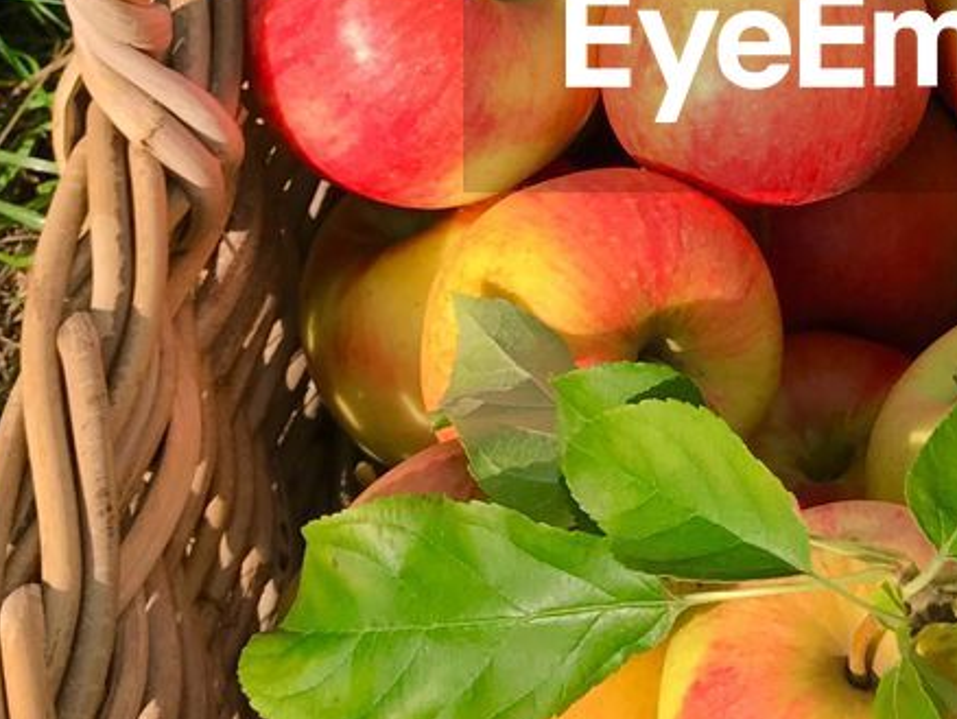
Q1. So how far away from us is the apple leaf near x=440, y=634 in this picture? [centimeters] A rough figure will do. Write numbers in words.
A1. Fifty-six centimetres.

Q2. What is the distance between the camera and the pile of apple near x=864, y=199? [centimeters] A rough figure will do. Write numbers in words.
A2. Seventy-four centimetres.

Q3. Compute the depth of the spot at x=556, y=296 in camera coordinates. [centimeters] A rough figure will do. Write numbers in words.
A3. Sixty-six centimetres.

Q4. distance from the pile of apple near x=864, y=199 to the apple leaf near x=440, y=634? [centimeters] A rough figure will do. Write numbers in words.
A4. Twenty-one centimetres.

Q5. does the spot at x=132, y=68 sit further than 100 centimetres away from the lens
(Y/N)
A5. N.

